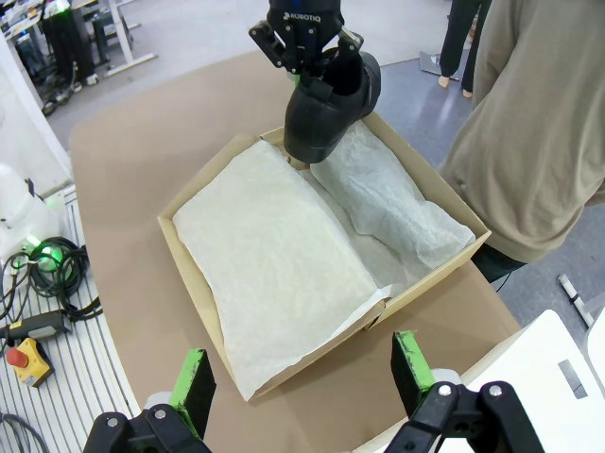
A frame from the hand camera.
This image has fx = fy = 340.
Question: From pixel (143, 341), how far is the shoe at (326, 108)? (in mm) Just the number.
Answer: 433

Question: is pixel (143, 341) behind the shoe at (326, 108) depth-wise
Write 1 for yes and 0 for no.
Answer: 1

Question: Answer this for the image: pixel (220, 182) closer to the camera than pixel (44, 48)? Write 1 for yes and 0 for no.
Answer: 1

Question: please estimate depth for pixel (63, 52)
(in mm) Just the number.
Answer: 2075

